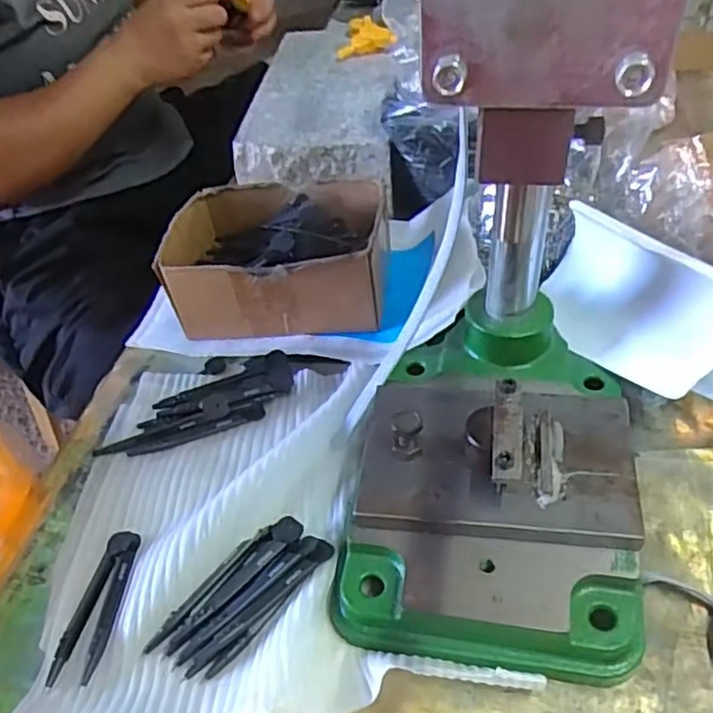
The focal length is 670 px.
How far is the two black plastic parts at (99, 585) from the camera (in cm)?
38.6
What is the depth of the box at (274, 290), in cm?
53.8
